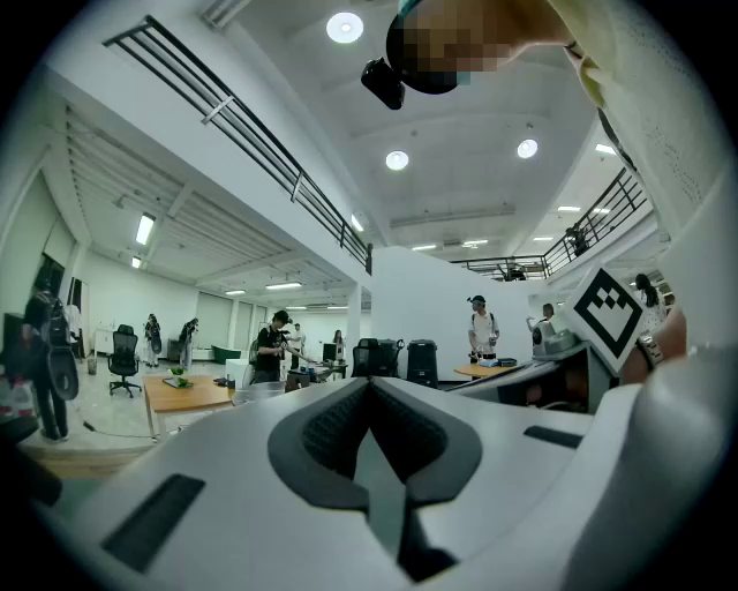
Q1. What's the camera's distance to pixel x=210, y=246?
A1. It's 2.593 m away.

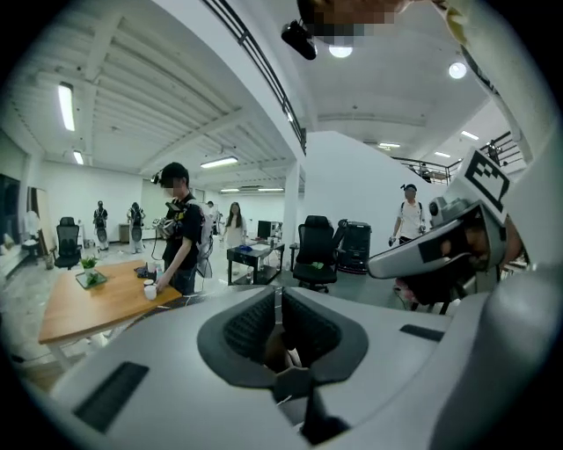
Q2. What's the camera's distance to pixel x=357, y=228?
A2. It's 2.636 m away.

